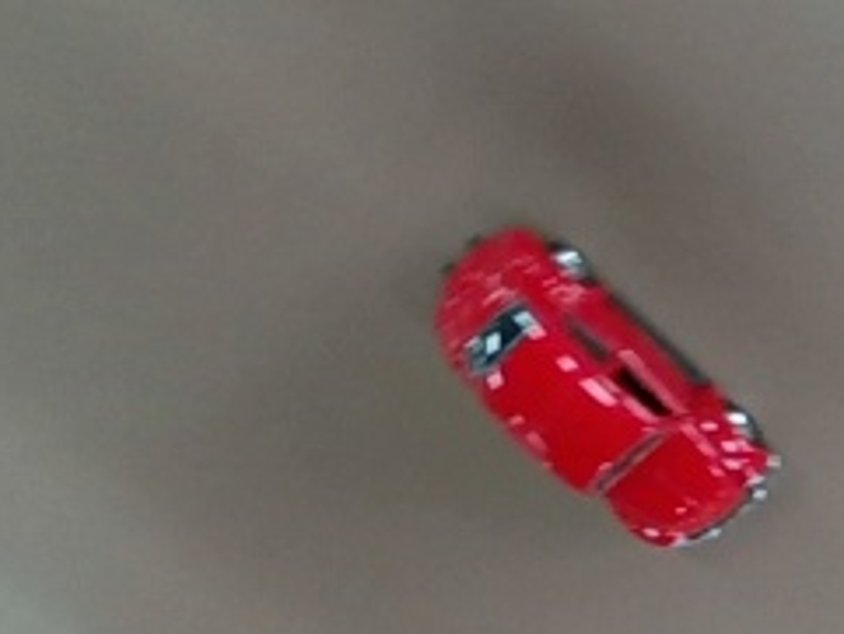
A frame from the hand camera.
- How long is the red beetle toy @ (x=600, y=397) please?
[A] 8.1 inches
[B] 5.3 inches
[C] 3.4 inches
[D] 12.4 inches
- C
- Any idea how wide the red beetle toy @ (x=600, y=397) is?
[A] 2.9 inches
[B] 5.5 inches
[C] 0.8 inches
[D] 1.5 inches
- D
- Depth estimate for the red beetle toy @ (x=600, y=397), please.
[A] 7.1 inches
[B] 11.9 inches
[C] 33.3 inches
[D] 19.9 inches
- B
